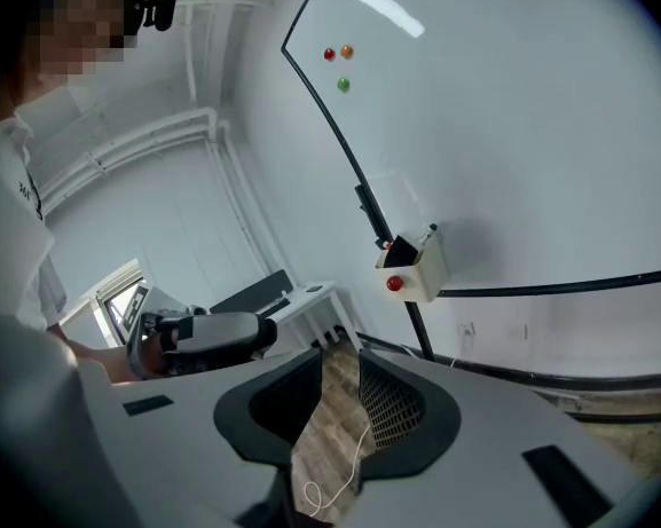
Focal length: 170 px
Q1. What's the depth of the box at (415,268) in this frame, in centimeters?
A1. 27.7

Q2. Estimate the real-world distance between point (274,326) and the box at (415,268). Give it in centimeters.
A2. 24.0

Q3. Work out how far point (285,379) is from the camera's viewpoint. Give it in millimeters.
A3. 71

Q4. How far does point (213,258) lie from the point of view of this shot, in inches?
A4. 59.4

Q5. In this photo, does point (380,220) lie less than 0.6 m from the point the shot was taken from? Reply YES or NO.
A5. YES

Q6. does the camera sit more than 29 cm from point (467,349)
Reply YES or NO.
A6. YES

